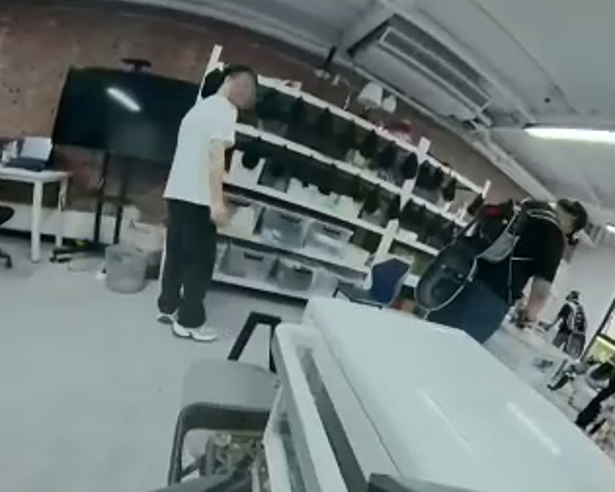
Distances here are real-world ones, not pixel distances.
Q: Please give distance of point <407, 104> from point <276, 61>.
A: 150 cm
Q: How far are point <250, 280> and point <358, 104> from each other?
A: 192 cm
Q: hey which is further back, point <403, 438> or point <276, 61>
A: Point <276, 61>
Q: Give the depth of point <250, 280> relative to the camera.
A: 271 cm
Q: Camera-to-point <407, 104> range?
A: 336 cm
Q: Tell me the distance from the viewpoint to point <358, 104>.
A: 279 cm
